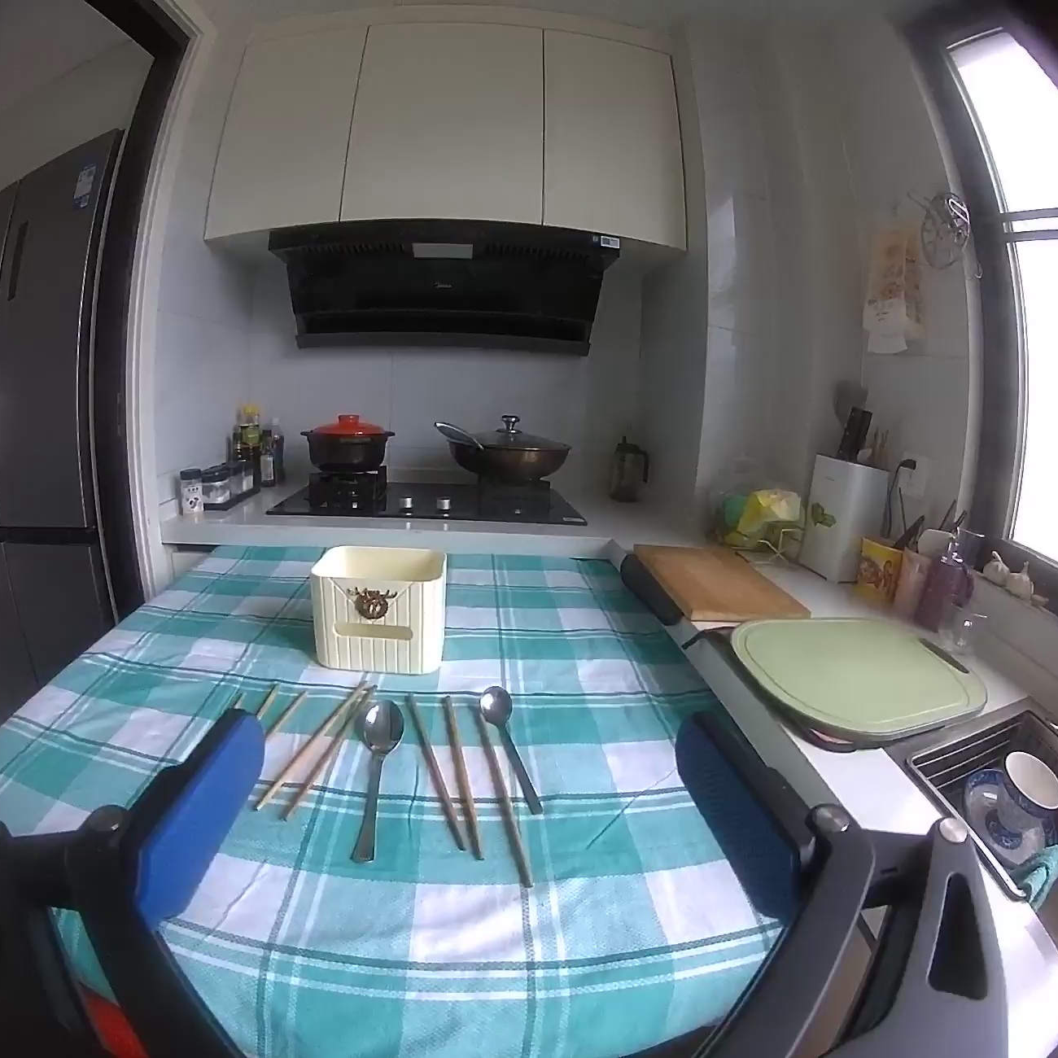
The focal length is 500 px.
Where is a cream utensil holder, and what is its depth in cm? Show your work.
Location: (378, 601)
Edges: (313, 607), (444, 612)
Size in pixels = sqrt((444 - 313)^2 + (612 - 607)^2) = 131 px
Actual size: about 16.2 cm
Distance = focal length * actual size / size in pixels = 500 * 16.2 / 131 = 61.8 cm
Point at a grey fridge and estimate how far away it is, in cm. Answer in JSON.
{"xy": [53, 560], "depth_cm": 98.8}
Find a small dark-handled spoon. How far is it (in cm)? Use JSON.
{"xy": [496, 703], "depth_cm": 54.6}
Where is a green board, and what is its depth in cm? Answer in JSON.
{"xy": [858, 677], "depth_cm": 46.2}
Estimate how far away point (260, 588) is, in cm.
84.8
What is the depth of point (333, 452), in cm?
123.5
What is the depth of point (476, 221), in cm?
101.8
